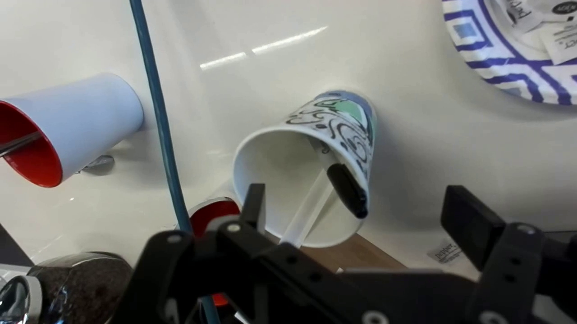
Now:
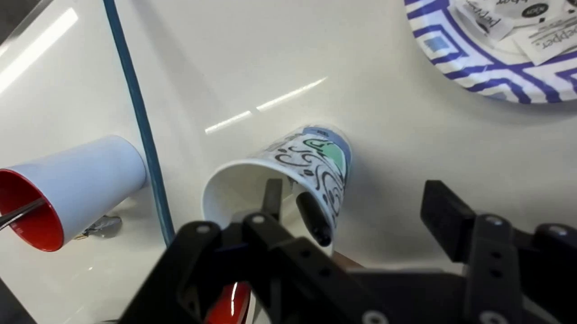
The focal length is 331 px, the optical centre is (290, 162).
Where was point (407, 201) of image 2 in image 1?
[403, 176]
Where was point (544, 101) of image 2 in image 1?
[556, 102]
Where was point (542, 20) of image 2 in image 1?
[570, 18]
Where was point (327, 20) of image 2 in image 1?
out of view
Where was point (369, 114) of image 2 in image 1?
[381, 88]
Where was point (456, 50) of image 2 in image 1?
[482, 39]
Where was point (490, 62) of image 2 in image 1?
[512, 55]
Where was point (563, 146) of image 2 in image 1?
[559, 143]
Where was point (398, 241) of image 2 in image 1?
[387, 210]
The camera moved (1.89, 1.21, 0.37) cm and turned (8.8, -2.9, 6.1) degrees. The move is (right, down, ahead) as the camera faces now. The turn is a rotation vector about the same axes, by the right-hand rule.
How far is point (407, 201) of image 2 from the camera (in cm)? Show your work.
In image 1: (403, 176)
Lens distortion: small
With the camera's turn undone = (403, 176) rotated by (-8.8, 2.9, -6.1) degrees = (428, 215)
Shift in x = 428 - 407 = 21 px
Pixels from centre = 428 - 290 = 138 px
Depth = (focal length * move right - pixels from centre * move ahead) / shift = (331 * 1.89 - 138 * 0.37) / 21 = (625.59 - 51.06) / 21 = 574.53 / 21 = 27.4 cm
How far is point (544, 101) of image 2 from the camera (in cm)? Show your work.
In image 1: (556, 102)
Lens distortion: small
With the camera's turn undone = (556, 102) rotated by (-8.8, 2.9, -6.1) degrees = (573, 123)
Shift in x = 573 - 544 = 29 px
Pixels from centre = 573 - 290 = 283 px
Depth = (focal length * move right - pixels from centre * move ahead) / shift = (331 * 1.89 - 283 * 0.37) / 29 = (625.59 - 104.71) / 29 = 520.88 / 29 = 18.0 cm
